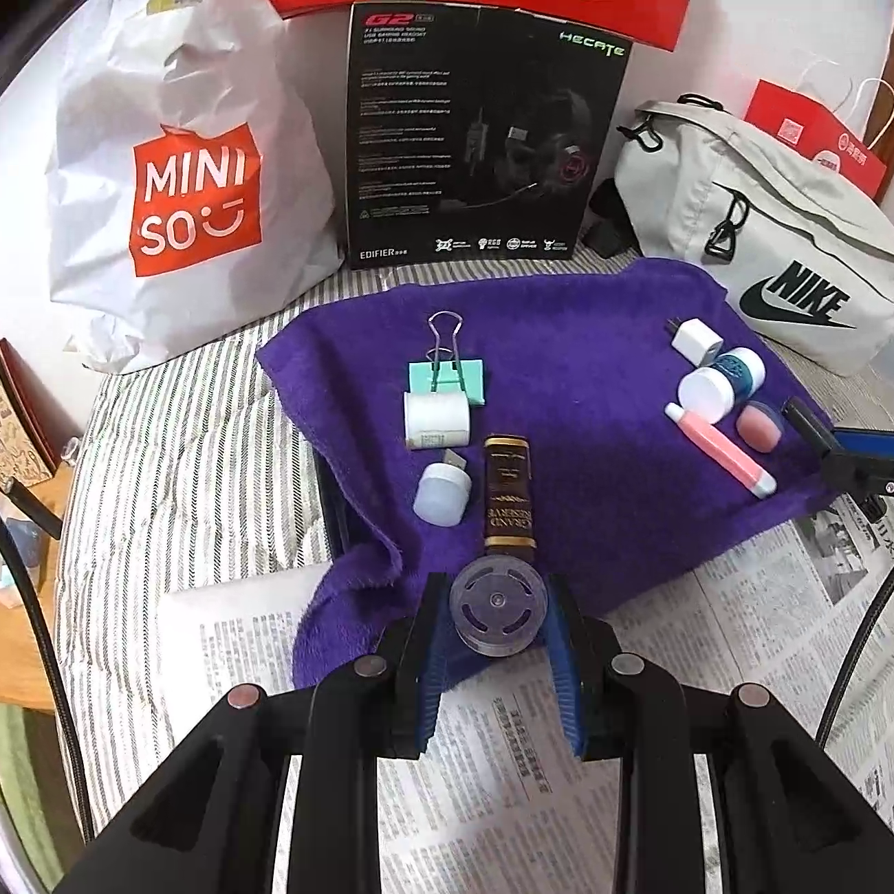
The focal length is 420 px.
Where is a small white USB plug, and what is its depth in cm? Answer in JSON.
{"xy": [443, 492], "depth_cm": 18.3}
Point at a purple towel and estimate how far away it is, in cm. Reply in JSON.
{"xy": [572, 331], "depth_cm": 28.9}
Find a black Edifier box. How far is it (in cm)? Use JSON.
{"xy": [483, 131], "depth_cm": 23.5}
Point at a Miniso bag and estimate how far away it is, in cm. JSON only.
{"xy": [187, 200], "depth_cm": 14.5}
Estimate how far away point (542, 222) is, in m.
0.322
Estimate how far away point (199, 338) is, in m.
0.237
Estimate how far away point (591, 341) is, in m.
0.287
